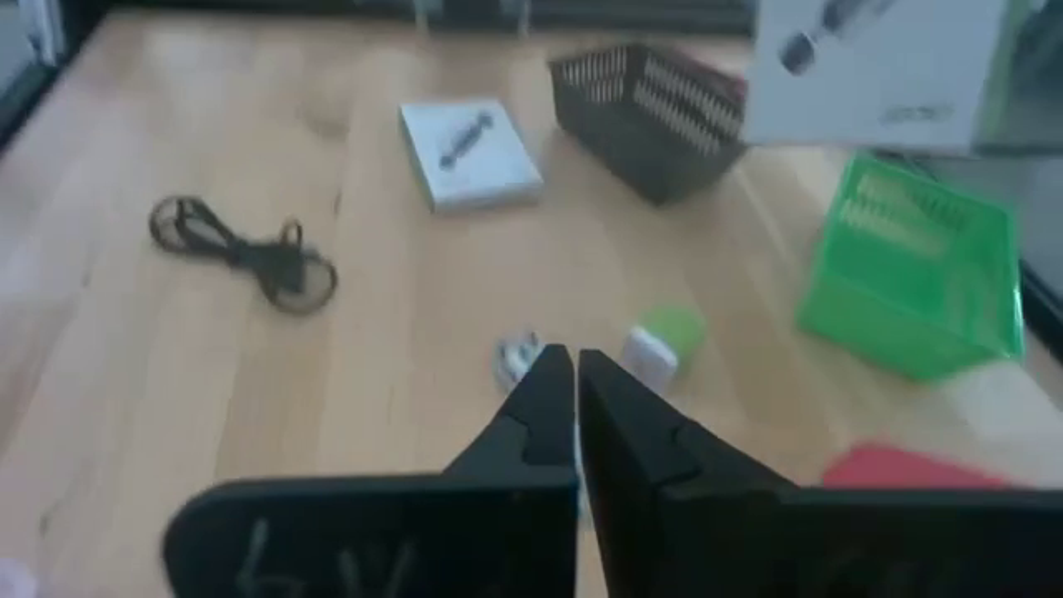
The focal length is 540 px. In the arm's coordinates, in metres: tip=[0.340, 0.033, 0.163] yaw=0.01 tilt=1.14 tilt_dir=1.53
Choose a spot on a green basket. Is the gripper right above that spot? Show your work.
Green basket: pixel (914, 293)
Spot straight below the gripper: below the picture
Error right in the picture ≈ 0.293 m
Error up in the picture ≈ 0.218 m
Picture right, in the arm's axes = (cos(yaw), sin(yaw)) = (cos(0.01), sin(0.01)) = (1.000, 0.010)
Picture up, in the arm's axes = (-sin(yaw), cos(yaw)) = (-0.010, 1.000)
Move = error right × picture right + error up × picture up = 0.293 × (1.000, 0.010) + 0.218 × (-0.010, 1.000) = (0.291, 0.221) m
Goal = tip + move = (0.340, 0.033) + (0.291, 0.221) = (0.631, 0.254) m
Length of the move = √(0.291² + 0.221²) = 0.365 m
Lined up (within 0.02 m)? 0.365 ≥ 0.02, so no
